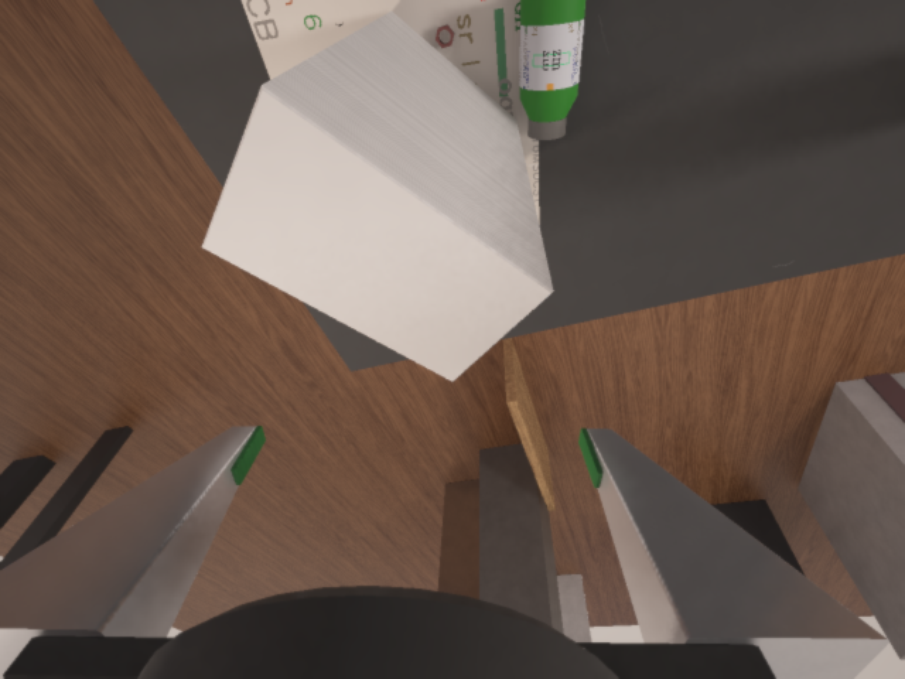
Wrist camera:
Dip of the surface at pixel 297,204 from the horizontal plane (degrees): 0 degrees
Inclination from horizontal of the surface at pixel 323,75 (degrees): 90 degrees
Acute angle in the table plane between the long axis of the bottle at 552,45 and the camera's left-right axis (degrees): 85 degrees
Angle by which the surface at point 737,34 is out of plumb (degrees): 90 degrees
